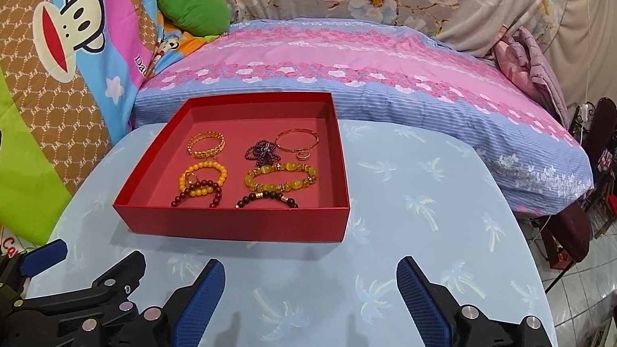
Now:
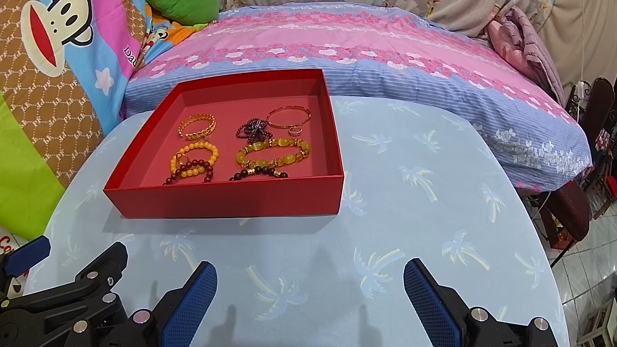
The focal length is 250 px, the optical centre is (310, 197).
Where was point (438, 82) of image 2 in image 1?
[444, 108]
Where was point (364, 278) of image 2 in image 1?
[364, 304]
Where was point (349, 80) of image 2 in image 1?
[357, 104]
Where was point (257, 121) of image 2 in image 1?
[266, 144]
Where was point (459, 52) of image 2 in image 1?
[465, 74]
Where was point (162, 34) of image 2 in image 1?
[173, 44]
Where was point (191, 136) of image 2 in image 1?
[199, 154]
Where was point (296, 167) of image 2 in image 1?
[303, 192]
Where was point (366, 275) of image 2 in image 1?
[367, 302]
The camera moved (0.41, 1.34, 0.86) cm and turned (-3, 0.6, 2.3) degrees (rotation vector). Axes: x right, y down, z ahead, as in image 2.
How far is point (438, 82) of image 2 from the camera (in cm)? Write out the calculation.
Same point in image 1: (444, 108)
Lens distortion: too large to triangulate
Estimated depth ≈ 38.8 cm
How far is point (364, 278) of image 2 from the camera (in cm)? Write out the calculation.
Same point in image 1: (364, 304)
Lens distortion: too large to triangulate
Estimated depth ≈ 19.0 cm
